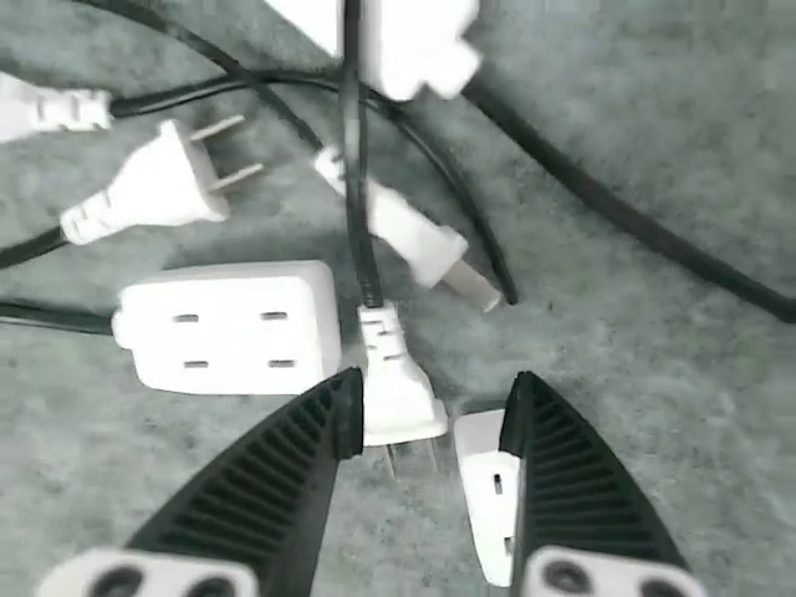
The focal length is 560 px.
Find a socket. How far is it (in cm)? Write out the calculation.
Position in the image: (230, 326)
Edges: (114, 336), (337, 325)
Size in the image = √((337 - 114)² + (336 - 325)²) = 223 px
Actual size ≈ 5.7 cm
Depth = focal length × actual size / size in the image = 560 × 5.7 / 223 = 14.3 cm
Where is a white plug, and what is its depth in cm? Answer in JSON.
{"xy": [398, 387], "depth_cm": 15.7}
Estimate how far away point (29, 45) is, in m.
0.14
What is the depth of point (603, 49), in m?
0.14
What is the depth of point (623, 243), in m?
0.15
